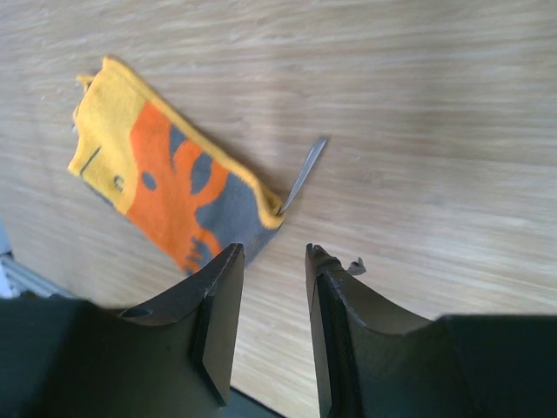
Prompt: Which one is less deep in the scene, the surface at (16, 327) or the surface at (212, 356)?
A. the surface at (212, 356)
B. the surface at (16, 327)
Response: B. the surface at (16, 327)

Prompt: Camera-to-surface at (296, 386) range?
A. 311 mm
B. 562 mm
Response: A. 311 mm

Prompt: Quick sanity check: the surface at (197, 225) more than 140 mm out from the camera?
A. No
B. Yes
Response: B. Yes

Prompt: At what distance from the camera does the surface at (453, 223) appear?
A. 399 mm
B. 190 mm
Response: B. 190 mm

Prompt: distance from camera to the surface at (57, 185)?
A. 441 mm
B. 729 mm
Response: A. 441 mm

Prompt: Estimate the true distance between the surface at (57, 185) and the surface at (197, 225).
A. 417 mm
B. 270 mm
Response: B. 270 mm

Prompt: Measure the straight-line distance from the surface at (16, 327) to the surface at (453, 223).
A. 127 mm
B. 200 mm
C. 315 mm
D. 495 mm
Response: B. 200 mm

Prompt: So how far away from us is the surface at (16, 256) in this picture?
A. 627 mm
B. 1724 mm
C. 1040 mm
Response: A. 627 mm

